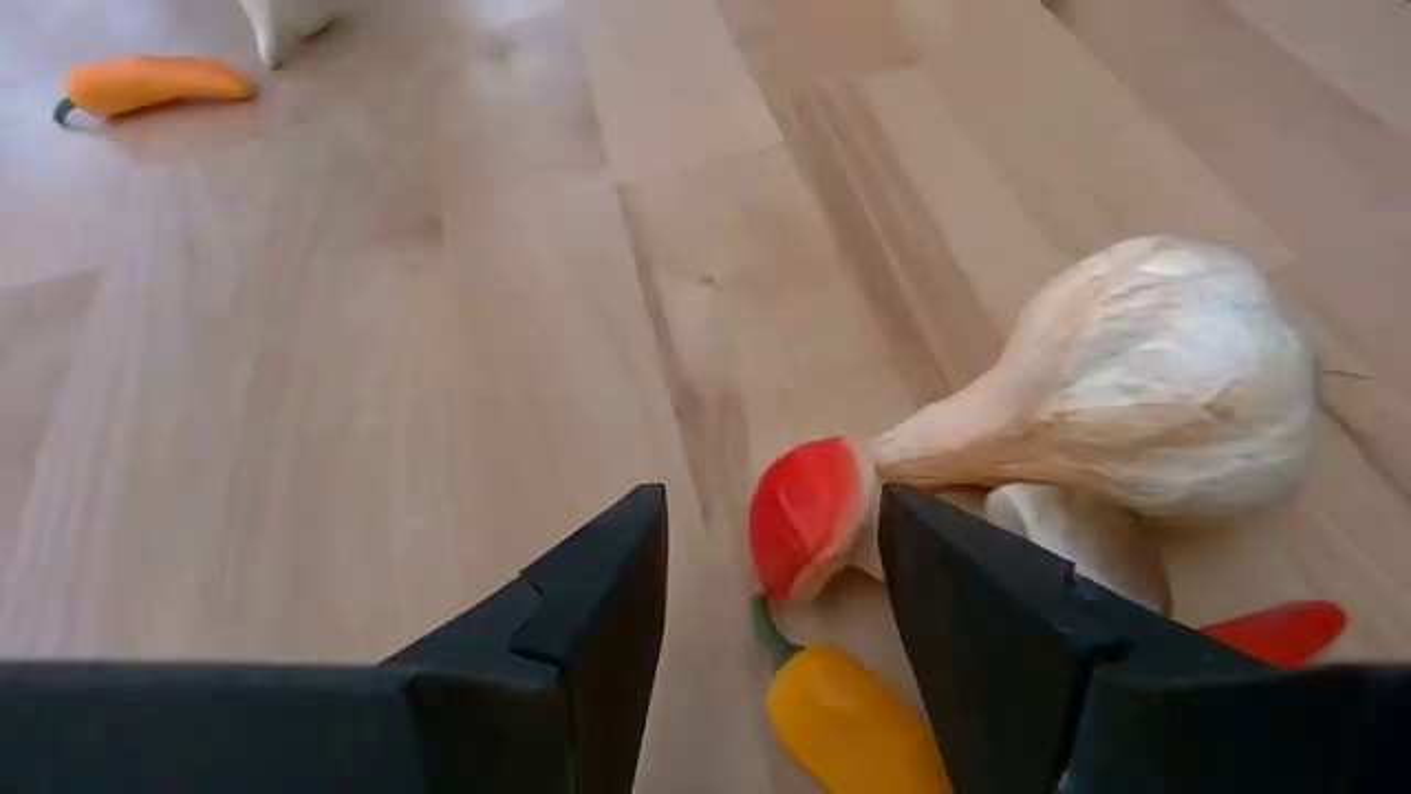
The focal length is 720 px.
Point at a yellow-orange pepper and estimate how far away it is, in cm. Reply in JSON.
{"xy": [849, 717], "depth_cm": 10.3}
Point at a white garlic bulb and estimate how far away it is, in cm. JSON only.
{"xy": [1147, 409], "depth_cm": 9.9}
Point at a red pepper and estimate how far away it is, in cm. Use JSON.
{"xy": [1284, 634], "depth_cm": 10.6}
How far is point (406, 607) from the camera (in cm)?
13.1
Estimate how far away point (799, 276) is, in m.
0.166
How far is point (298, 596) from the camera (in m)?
0.134
